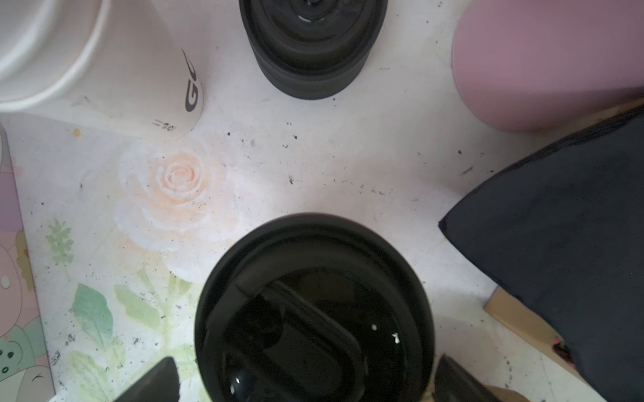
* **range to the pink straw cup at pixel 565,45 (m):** 0.13
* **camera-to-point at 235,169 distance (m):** 0.20
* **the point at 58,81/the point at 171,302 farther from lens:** point at 171,302
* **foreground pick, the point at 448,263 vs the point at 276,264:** point at 276,264
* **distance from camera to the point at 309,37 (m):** 0.15
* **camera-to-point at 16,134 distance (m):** 0.20
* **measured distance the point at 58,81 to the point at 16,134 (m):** 0.18
